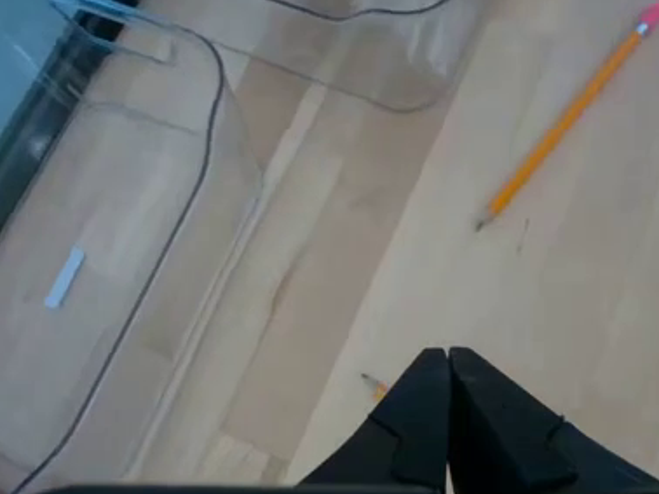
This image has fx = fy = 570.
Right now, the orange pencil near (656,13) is 374mm from the gripper tips.
